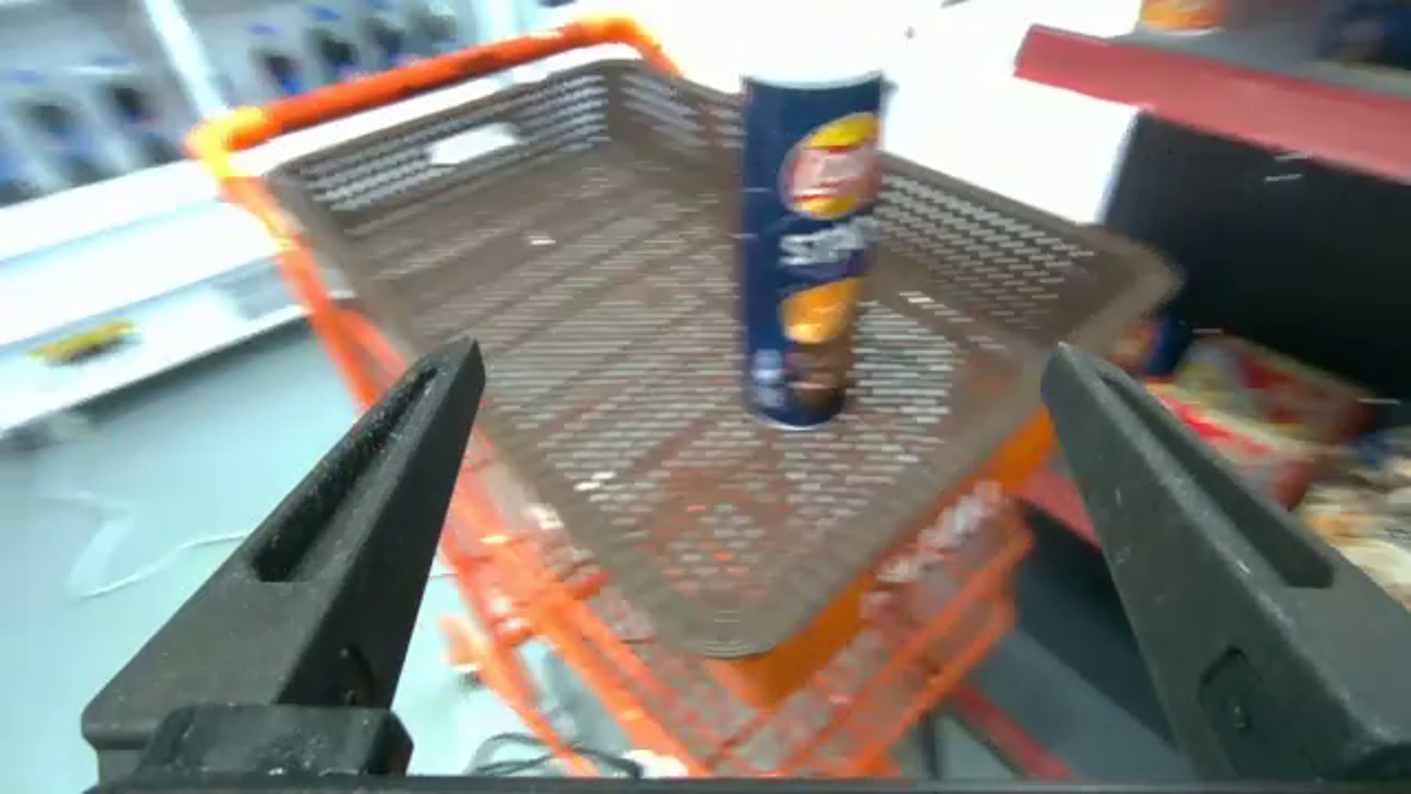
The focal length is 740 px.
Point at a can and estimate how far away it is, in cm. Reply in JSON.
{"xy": [810, 168], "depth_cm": 30.9}
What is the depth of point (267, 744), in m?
0.062
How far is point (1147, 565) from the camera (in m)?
0.096
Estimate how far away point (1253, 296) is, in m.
0.722
